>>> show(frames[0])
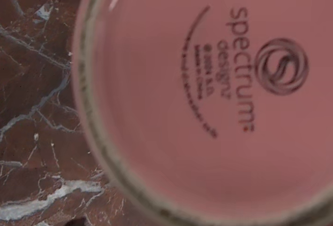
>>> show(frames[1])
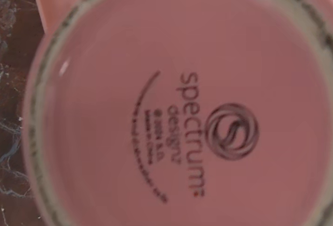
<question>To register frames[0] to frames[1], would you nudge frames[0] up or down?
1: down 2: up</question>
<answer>1</answer>
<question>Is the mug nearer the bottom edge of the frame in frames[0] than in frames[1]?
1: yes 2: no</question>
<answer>2</answer>
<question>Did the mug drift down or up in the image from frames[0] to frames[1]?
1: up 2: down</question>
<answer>2</answer>
